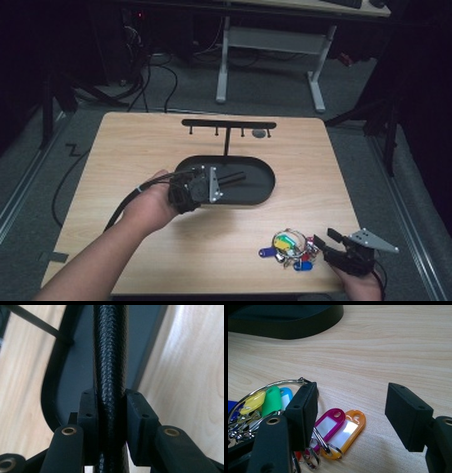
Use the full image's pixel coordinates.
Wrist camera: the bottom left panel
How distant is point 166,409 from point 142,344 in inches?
3.78

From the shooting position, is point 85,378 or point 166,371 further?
point 85,378

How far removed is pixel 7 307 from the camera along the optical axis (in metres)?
0.200

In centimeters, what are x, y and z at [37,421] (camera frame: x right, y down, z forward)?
(-14.2, 6.1, 32.3)

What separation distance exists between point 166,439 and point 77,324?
0.286 meters

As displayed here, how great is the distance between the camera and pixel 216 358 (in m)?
0.217

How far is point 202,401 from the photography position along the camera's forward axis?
216mm

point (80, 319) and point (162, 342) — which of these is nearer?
point (162, 342)

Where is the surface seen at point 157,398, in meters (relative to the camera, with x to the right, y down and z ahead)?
(0.059, 0.013, 0.238)

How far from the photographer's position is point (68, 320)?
294mm

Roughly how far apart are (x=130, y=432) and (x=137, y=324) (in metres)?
0.209

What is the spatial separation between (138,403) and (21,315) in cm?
20.5

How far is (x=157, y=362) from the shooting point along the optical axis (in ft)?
0.803

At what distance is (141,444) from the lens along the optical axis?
0.079 m

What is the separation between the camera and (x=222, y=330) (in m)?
0.218

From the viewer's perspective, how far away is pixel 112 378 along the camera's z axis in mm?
98

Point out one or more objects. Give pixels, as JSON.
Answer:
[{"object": "black braided cable", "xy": [107, 356]}]

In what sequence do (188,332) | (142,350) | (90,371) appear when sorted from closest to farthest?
(188,332) < (142,350) < (90,371)
